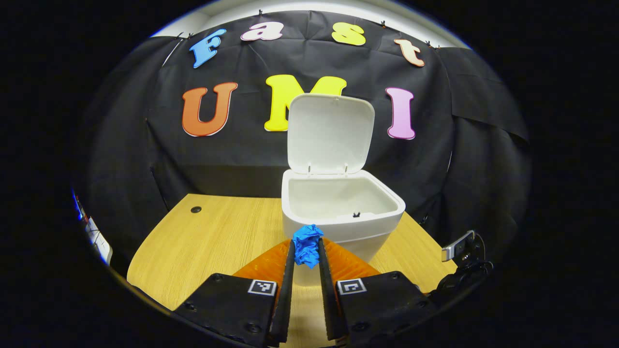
Say whether the white garbage bin located at (341, 227) is located less than 30 cm from the camera that shot this.
Yes
Say whether the crumpled paper located at (306, 250) is located less than 30 cm from the camera that shot this.
Yes
Say whether the wooden desktop located at (217, 241) is located less than 20 cm from the camera that shot this.
No
Say whether pixel (200, 108) is located less than 30 cm from the camera that shot this.
No
Say whether pixel (207, 239) is located less than 30 cm from the camera that shot this.
No
Say whether pixel (386, 191) is located less than 20 cm from the camera that shot this.
No
Tell me the distance from the camera to pixel (331, 125). In centimeters, please. Reply in plain English.
The depth is 29.9 cm.
Guess how far pixel (330, 185) is from the lens. In centimeters, please. Reply in plain English.
34.6 cm.
